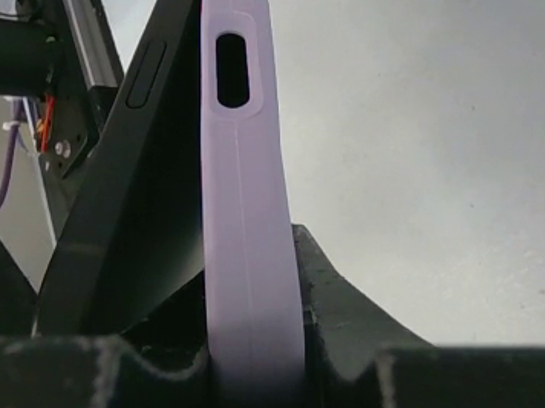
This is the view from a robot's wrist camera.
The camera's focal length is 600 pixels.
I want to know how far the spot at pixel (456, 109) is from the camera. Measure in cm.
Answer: About 23.4 cm.
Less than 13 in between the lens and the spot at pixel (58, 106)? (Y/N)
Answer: N.
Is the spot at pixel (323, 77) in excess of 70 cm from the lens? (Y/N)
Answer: N.
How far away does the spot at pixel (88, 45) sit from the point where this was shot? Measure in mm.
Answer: About 461 mm.
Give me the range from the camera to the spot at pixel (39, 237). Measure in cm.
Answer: About 54.3 cm.
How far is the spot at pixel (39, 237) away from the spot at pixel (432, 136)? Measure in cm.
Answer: About 41.2 cm.
